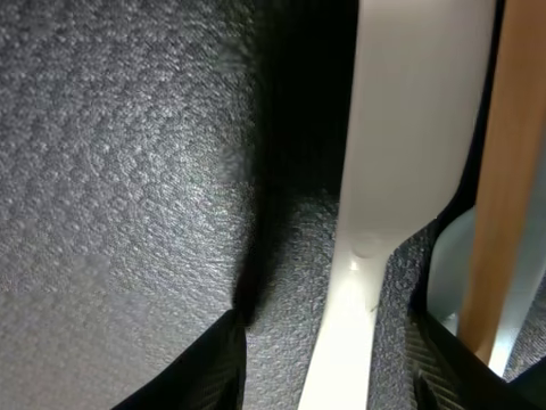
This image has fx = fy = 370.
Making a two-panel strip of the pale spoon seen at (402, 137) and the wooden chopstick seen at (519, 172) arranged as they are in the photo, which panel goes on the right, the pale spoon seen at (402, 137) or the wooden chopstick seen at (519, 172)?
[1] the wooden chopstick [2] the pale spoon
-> 1
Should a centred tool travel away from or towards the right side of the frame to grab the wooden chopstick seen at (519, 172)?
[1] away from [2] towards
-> 2
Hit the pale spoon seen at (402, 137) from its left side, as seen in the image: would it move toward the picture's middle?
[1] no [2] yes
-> 1
